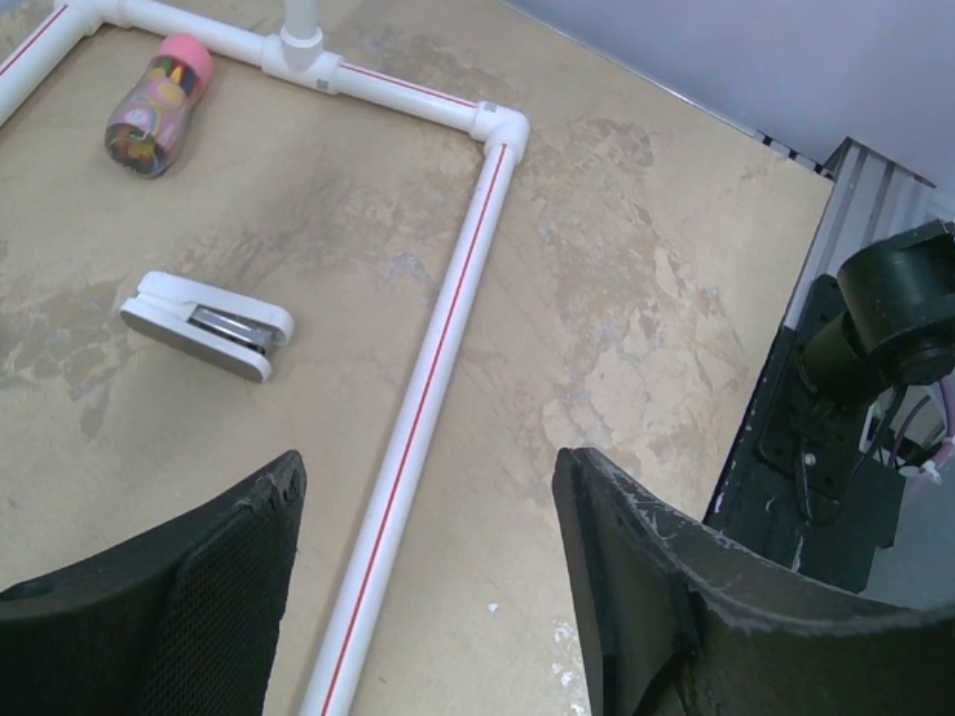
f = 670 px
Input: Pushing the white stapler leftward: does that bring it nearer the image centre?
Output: no
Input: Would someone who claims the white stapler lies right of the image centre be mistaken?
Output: yes
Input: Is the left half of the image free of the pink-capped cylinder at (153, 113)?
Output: no
